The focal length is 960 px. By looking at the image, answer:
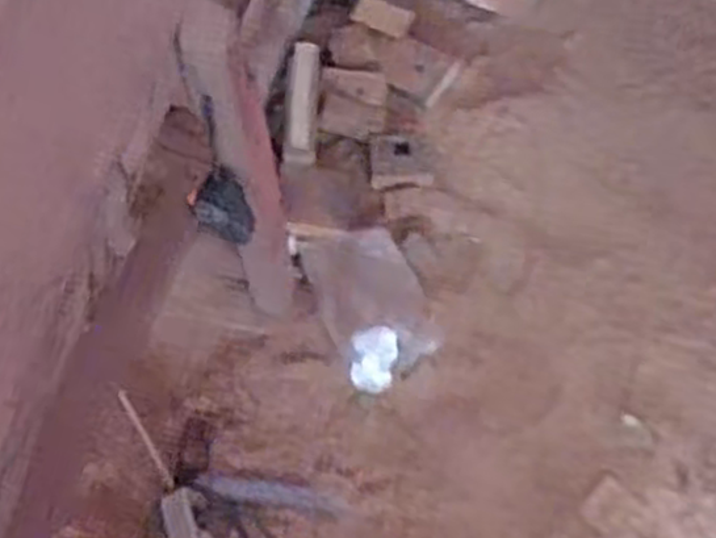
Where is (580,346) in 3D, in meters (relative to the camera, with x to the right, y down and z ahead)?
(0.340, 0.117, 1.522)

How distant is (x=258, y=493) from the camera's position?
1370mm

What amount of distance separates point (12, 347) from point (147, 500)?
2.416 ft

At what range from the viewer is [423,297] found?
152.7 centimetres

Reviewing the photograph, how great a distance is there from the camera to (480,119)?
1.631 meters

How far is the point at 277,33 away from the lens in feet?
5.667

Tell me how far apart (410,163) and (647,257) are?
1.335ft

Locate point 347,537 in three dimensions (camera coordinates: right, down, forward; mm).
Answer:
(-16, 370, 1376)

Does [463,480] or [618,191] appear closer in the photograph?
[463,480]

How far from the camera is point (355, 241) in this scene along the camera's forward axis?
60.40 inches

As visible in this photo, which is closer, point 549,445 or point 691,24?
point 549,445

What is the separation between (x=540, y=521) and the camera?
139.9 cm

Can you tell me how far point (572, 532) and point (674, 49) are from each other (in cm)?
93.2

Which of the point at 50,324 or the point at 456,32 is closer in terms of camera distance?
the point at 50,324

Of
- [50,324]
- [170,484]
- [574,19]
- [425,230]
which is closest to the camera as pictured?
[50,324]

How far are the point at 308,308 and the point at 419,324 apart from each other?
6.89 inches

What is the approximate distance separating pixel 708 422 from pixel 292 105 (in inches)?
30.90

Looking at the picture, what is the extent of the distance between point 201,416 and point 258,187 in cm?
35.4

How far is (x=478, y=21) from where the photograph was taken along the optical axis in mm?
1684

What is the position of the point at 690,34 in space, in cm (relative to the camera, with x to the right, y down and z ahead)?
(63.3, -44.7, 184.3)

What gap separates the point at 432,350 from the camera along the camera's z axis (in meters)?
1.475

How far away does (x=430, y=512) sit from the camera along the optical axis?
1.408m

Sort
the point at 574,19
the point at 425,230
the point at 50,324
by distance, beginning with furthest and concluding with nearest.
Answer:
the point at 574,19 > the point at 425,230 > the point at 50,324
